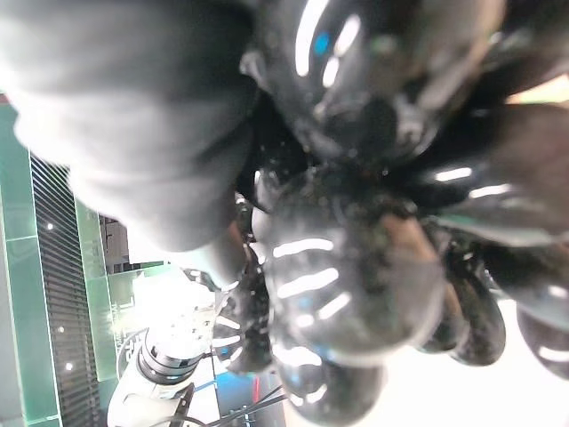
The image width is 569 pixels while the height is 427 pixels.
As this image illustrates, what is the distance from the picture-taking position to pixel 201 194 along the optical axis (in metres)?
0.063

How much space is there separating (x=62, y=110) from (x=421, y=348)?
10.1 centimetres

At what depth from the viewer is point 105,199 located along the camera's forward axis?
0.199 ft

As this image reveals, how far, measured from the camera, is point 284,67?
50 millimetres

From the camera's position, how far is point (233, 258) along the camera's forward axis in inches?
3.60

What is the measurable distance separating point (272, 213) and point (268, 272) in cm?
1.4

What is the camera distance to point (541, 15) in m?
0.042

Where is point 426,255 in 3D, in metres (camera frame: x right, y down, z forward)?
(0.031, 0.006, 0.056)

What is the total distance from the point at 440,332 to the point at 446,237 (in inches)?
1.24

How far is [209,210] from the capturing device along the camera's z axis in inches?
2.67

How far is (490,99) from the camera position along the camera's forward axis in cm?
5.4

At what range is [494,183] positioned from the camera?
0.050 meters

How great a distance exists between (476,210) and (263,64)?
0.049 meters

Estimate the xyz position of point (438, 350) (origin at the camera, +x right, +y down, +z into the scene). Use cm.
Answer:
(4.8, 3.5, 8.1)

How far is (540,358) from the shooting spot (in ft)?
0.238

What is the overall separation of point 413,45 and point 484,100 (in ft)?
0.079

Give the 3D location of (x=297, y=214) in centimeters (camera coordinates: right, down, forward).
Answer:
(0.6, -0.3, 6.0)

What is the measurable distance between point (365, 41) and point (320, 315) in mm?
47
